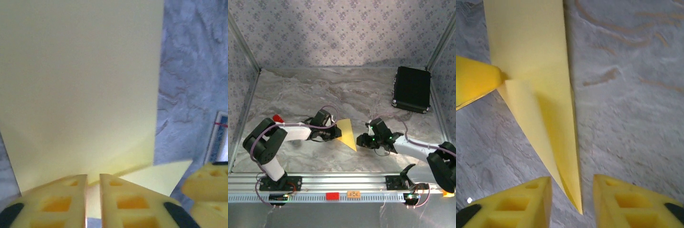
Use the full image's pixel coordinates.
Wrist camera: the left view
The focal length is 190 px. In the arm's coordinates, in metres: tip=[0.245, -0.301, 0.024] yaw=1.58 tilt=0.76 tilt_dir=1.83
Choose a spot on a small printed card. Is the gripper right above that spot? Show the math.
Small printed card: pixel (221, 138)
Where the gripper would land: (78, 175)
Error right in the picture ≈ 0.238 m
Error up in the picture ≈ -0.043 m, after correcting for the viewing angle (in raw pixels, the point is above the landing spot)
Picture right, in the arm's axes = (cos(yaw), sin(yaw)) = (cos(1.58), sin(1.58)) = (-0.009, 1.000)
Picture up, in the arm's axes = (-sin(yaw), cos(yaw)) = (-1.000, -0.009)
Move = error right × picture right + error up × picture up = 0.238 × (-0.009, 1.000) + (-0.043) × (-1.000, -0.009) = (0.041, 0.238) m
Target = tip + move = (0.245, -0.301) + (0.041, 0.238) = (0.286, -0.063) m
Distance to move = √(0.041² + 0.238²) = 0.242 m
Lined up (within 0.02 m)? 0.242 ≥ 0.02, so no
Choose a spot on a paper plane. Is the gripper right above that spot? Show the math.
Paper plane: pixel (69, 85)
Where the gripper would land: (78, 175)
Error right in the picture ≈ -0.005 m
Error up in the picture ≈ 0.049 m
Picture right, in the arm's axes = (cos(yaw), sin(yaw)) = (cos(1.58), sin(1.58)) = (-0.009, 1.000)
Picture up, in the arm's axes = (-sin(yaw), cos(yaw)) = (-1.000, -0.009)
Move = error right × picture right + error up × picture up = -0.005 × (-0.009, 1.000) + 0.049 × (-1.000, -0.009) = (-0.049, -0.005) m
Target = tip + move = (0.245, -0.301) + (-0.049, -0.005) = (0.196, -0.306) m
Distance to move = √((-0.049)² + (-0.005)²) = 0.049 m
Lined up (within 0.02 m)? 0.049 ≥ 0.02, so no
